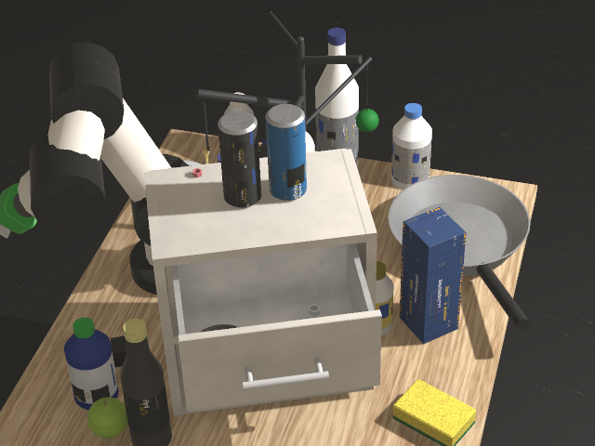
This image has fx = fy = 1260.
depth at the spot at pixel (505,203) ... 2.20 metres.
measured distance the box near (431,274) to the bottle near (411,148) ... 0.38 metres.
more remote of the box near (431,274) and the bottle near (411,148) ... The bottle.
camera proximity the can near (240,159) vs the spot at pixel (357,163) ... The can near (240,159).
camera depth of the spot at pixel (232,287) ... 1.81 metres.
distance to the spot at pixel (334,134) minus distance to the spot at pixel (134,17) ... -1.86 metres.
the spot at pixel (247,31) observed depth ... 4.00 metres.
